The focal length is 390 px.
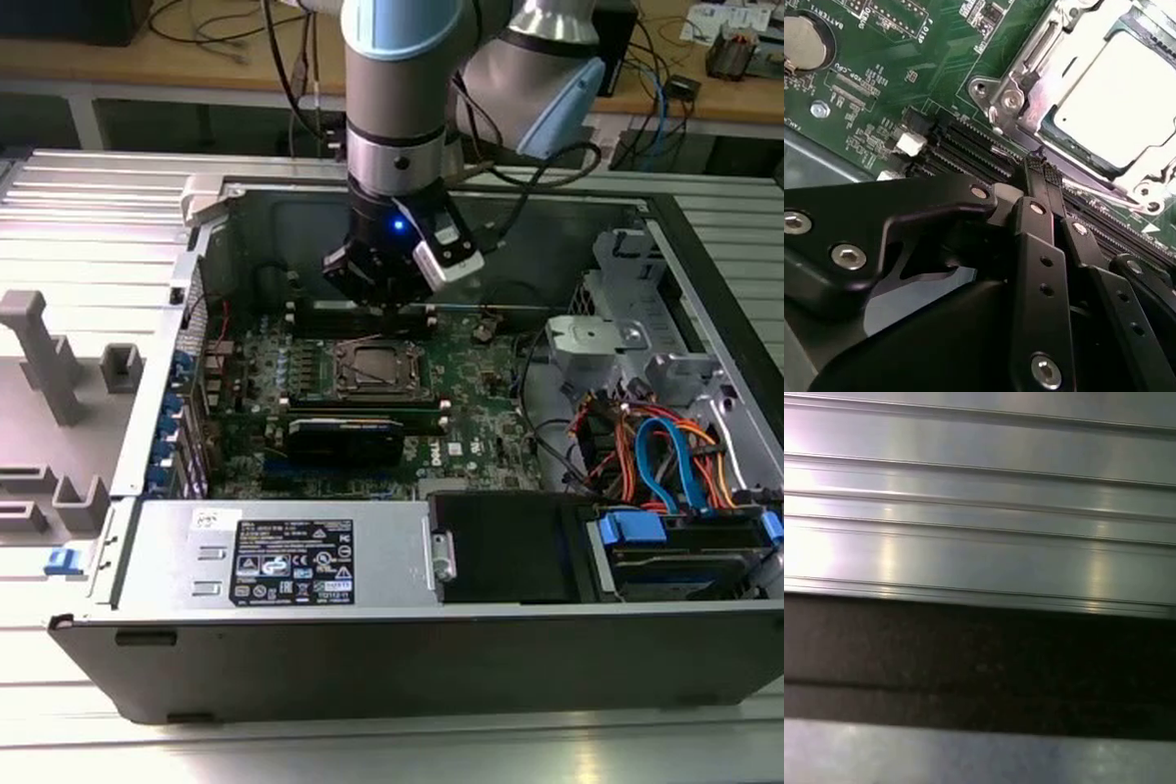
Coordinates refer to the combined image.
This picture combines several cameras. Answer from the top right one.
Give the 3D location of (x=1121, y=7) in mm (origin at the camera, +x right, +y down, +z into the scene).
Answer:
(48, -64, 129)

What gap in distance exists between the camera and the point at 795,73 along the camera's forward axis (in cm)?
15.7

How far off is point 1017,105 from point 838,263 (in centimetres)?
10.2

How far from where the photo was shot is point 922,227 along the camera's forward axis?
9.6 cm

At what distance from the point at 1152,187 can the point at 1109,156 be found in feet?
0.09

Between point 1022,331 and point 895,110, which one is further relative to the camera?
point 895,110

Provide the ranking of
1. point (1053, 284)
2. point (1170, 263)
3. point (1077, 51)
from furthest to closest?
point (1170, 263) > point (1077, 51) > point (1053, 284)

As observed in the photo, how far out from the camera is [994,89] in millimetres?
155

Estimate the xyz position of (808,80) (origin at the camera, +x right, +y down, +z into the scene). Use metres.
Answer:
(-0.071, -0.047, 0.165)

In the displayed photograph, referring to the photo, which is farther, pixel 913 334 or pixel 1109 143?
pixel 1109 143

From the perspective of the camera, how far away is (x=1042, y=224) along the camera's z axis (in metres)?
0.11

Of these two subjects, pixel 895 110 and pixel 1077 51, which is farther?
pixel 895 110

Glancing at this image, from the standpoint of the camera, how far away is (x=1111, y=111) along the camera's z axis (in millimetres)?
146

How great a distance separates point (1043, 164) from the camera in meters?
0.16

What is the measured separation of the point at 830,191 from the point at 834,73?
0.09 meters

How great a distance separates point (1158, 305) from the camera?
0.10 meters

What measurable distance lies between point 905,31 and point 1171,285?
16.6 cm

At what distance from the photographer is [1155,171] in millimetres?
158

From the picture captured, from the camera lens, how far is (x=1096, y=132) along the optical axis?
0.15 m

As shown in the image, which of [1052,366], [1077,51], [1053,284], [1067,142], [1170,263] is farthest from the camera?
[1170,263]

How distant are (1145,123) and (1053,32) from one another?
5.0 cm

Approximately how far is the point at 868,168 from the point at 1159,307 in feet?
0.45

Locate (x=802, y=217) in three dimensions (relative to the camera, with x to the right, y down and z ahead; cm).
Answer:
(-3.4, 0.4, 7.6)
